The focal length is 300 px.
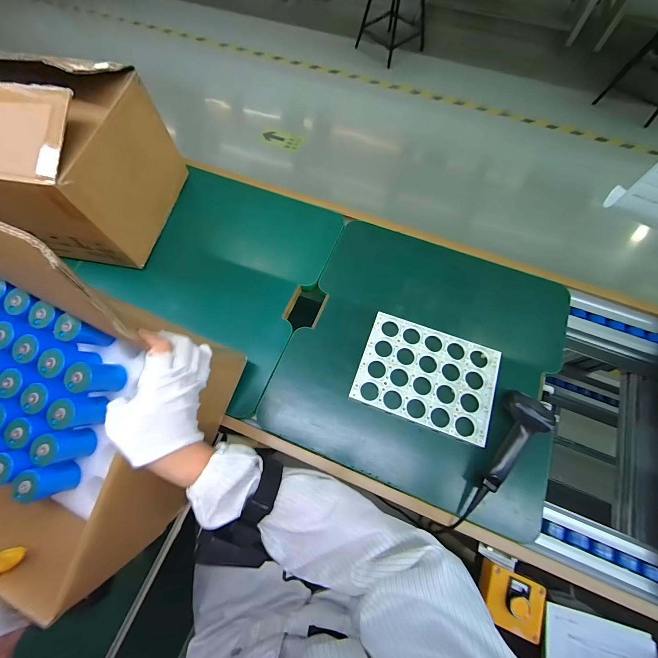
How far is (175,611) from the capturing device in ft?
1.763

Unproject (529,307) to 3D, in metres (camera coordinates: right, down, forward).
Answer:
(0.415, -0.044, 0.628)

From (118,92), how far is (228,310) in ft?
1.353

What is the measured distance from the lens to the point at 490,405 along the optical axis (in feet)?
1.700

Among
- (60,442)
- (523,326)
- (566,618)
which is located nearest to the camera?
(60,442)

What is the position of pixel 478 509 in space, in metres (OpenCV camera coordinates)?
(0.237, 0.286, 0.478)

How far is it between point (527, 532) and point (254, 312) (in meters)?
0.596

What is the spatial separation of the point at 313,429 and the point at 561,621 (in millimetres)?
465

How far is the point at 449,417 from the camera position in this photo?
20.42 inches

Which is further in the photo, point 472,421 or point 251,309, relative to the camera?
point 251,309

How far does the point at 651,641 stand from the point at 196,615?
699 mm

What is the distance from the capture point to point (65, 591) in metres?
0.309

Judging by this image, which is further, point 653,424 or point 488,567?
point 653,424

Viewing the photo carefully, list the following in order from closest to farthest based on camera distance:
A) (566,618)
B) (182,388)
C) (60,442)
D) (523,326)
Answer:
(182,388), (60,442), (566,618), (523,326)

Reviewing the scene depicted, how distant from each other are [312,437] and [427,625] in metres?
0.292

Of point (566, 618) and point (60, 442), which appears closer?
point (60, 442)

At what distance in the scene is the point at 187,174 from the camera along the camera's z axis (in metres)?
0.744

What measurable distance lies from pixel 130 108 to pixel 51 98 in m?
0.122

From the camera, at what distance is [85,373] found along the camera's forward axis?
39.7cm

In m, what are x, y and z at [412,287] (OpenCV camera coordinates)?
(0.181, -0.089, 0.656)

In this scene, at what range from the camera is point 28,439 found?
39.4 centimetres

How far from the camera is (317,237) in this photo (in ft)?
2.270

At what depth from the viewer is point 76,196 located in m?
0.481
